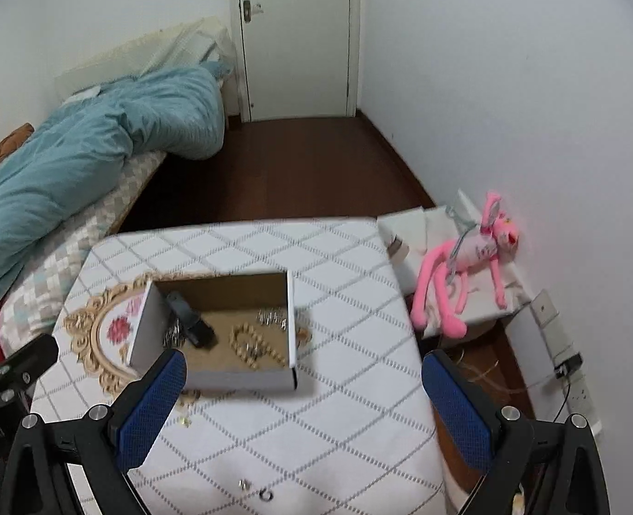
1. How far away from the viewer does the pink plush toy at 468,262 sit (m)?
0.734
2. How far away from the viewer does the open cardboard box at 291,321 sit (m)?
0.282
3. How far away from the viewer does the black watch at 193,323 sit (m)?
0.305
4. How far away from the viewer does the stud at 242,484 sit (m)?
0.219
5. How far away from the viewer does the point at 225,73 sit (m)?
1.588
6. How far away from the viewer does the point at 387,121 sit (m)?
1.615
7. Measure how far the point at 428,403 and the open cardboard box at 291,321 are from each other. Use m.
0.192
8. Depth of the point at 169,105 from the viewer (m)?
0.937
